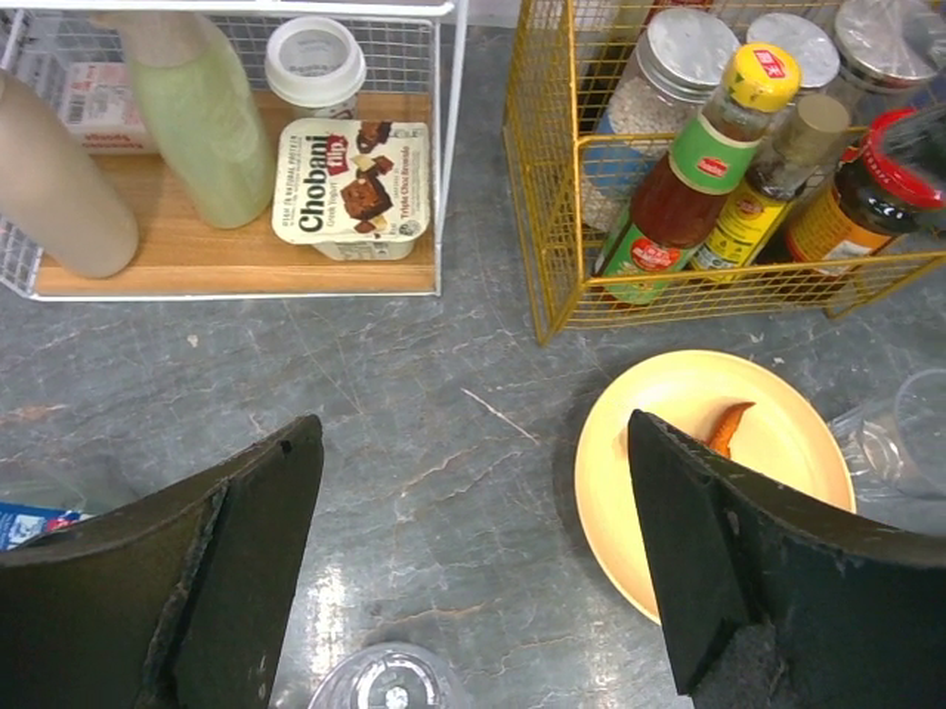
To approach the Chobani yogurt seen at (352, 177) from its side facing away from the gripper, should you come in from the left or right, in the camera's view?
left
If you packed items into a bag while scanning the picture left to right, would the bottle seen at (674, 207) go in after the Chobani yogurt?
yes
